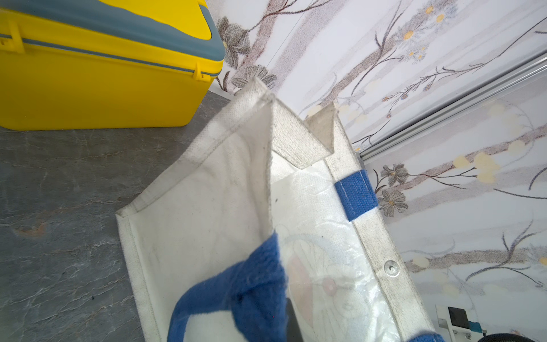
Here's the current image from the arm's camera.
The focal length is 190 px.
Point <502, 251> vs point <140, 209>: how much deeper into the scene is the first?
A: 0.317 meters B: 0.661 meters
A
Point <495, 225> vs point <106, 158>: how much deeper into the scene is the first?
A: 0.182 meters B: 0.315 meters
B
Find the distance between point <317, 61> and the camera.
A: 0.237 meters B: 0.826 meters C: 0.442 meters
C
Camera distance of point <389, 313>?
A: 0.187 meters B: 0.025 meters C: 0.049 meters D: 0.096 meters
A
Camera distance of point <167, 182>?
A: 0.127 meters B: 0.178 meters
B
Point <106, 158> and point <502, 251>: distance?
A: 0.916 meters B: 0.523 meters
A
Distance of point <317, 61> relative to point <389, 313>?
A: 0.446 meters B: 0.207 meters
A
